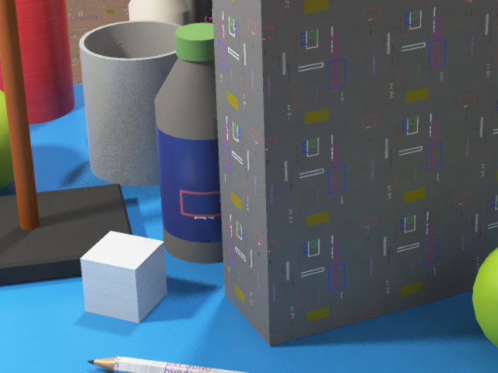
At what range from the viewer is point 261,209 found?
2.359 ft

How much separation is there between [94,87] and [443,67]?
0.28 meters

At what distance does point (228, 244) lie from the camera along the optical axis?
0.78 meters

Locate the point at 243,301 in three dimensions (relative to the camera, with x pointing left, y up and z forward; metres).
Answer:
(0.003, -0.065, 0.773)

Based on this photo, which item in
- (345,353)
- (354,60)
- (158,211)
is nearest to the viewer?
(354,60)

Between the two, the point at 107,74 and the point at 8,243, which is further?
the point at 107,74

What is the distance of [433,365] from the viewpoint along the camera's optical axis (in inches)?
28.74

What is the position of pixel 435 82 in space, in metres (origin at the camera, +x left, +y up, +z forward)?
(-0.099, 0.055, 0.725)

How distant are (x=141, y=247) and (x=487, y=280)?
201 mm

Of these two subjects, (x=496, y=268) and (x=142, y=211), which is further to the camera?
(x=142, y=211)

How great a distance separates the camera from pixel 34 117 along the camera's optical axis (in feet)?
3.39

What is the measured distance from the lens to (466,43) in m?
0.72

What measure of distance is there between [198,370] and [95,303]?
3.79 inches

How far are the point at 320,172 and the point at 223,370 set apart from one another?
11.6cm

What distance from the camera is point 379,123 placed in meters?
0.72

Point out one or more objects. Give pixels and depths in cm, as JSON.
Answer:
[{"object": "bottle", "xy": [190, 150], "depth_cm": 80.3}, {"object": "block", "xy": [124, 276], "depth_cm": 76.6}]

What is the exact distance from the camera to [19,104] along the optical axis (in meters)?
0.81

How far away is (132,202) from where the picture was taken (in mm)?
914
